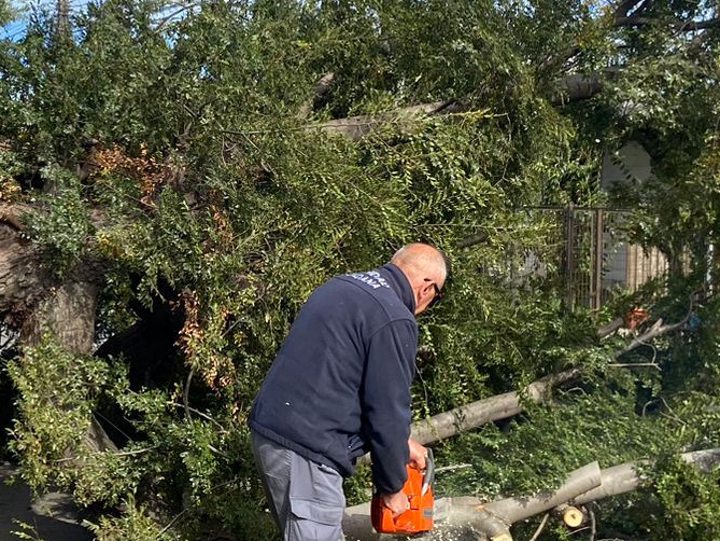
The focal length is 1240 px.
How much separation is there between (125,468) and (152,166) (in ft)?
4.77

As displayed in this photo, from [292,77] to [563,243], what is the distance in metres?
1.51

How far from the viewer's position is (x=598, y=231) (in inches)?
241

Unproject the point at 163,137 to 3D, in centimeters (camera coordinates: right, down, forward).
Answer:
(-95, -64, 592)

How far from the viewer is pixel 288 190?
5.48 meters

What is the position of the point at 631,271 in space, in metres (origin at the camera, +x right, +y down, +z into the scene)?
(1.34, -0.01, 6.41)

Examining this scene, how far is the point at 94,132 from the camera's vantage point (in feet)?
19.7

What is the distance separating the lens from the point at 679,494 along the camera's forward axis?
5089mm

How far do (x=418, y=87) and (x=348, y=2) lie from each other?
0.75m

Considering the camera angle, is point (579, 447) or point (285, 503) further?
point (579, 447)

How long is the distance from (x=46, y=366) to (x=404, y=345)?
2.01m

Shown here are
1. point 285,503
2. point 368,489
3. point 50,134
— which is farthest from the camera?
point 50,134

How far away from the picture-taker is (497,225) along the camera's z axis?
19.0ft

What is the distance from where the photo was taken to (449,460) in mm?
5624

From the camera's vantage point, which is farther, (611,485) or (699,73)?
(699,73)

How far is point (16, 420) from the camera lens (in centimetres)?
572

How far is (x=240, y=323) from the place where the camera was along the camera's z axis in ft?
18.1

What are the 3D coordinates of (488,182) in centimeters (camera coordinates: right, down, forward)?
(59, -42, 590)

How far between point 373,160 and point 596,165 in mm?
1322

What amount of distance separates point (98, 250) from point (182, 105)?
0.80m

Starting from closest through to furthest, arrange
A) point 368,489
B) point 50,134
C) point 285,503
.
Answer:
point 285,503 → point 368,489 → point 50,134

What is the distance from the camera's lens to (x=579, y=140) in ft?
21.4
